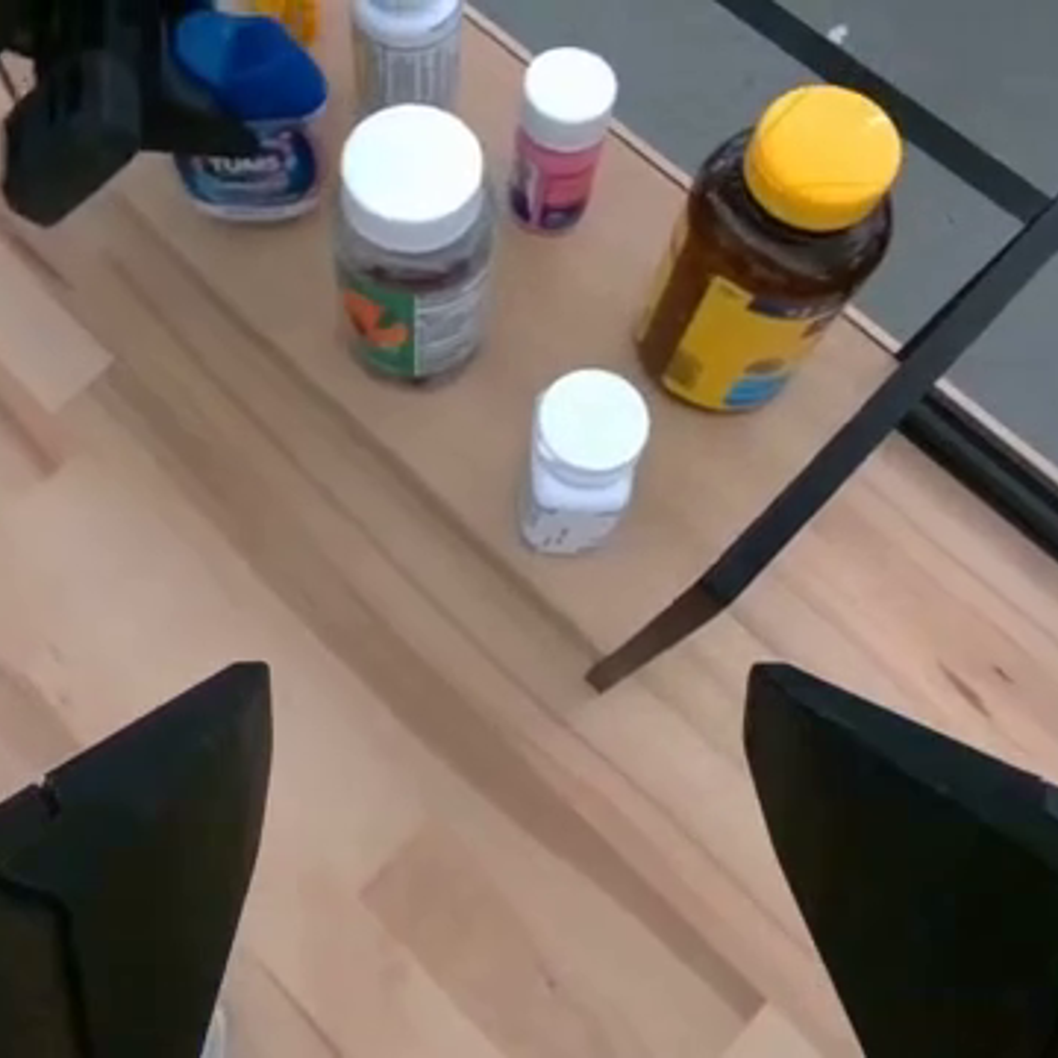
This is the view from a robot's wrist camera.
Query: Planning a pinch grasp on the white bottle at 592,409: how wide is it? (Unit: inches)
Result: roughly 1.4 inches
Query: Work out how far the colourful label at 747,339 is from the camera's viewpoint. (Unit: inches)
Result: Its depth is about 14.1 inches.
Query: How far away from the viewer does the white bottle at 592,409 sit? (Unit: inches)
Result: It's 13.2 inches away.
